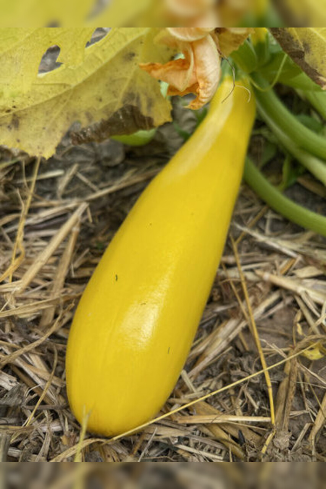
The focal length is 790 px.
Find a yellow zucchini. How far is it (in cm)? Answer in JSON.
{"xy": [159, 275], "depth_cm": 46.6}
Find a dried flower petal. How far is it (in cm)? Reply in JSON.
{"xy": [191, 71], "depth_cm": 40.0}
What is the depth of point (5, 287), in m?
0.54
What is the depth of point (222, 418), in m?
0.48
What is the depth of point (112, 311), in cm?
45.6
